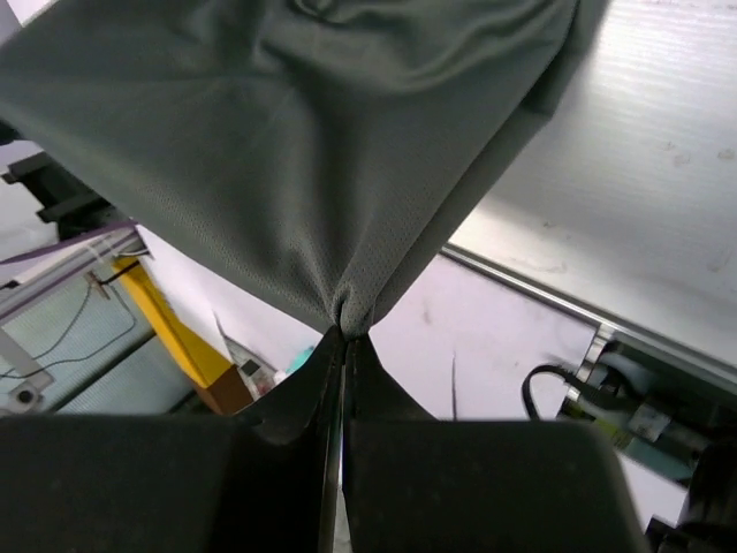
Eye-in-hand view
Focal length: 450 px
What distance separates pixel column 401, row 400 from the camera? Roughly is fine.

Looking through the camera, pixel column 401, row 400 is about 85 millimeters away.

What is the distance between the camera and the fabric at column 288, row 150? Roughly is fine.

In camera coordinates, the fabric at column 288, row 150 has a depth of 178 millimeters.

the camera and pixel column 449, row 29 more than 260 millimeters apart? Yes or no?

No.

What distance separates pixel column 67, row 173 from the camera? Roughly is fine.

Pixel column 67, row 173 has a depth from the camera of 450 millimeters.

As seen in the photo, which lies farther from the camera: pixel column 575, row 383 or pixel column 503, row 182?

Checking pixel column 575, row 383 against pixel column 503, row 182, the farther from the camera turns out to be pixel column 575, row 383.

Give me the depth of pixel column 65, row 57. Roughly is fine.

From the viewpoint of this photo, pixel column 65, row 57 is 196 millimeters away.

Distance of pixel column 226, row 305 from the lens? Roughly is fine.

Pixel column 226, row 305 is at a depth of 779 millimeters.

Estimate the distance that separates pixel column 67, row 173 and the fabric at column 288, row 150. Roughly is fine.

Pixel column 67, row 173 and the fabric at column 288, row 150 are 389 millimeters apart.

